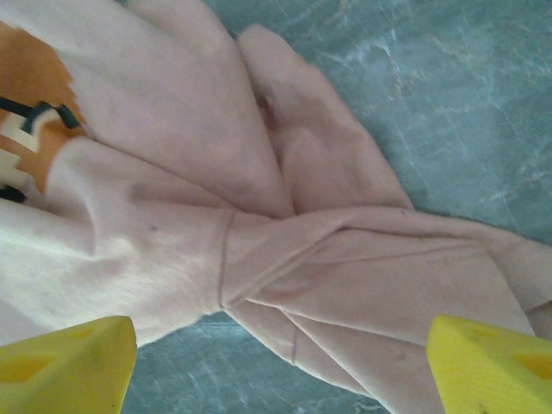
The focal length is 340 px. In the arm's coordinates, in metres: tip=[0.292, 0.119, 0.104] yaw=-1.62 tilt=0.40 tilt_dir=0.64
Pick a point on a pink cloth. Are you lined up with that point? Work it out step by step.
Pink cloth: pixel (228, 189)
Going straight down, the gripper lands at: (316, 260)
Error right in the picture ≈ -0.043 m
Error up in the picture ≈ 0.032 m
Picture right, in the arm's axes = (cos(yaw), sin(yaw)) = (cos(-1.62), sin(-1.62)) = (-0.049, -0.999)
Picture up, in the arm's axes = (-sin(yaw), cos(yaw)) = (0.999, -0.049)
Move = error right × picture right + error up × picture up = -0.043 × (-0.049, -0.999) + 0.032 × (0.999, -0.049) = (0.034, 0.041) m
Goal = tip + move = (0.292, 0.119) + (0.034, 0.041) = (0.326, 0.160) m
Length of the move = √(0.034² + 0.041²) = 0.053 m
Lined up (within 0.02 m)? 0.053 ≥ 0.02, so no
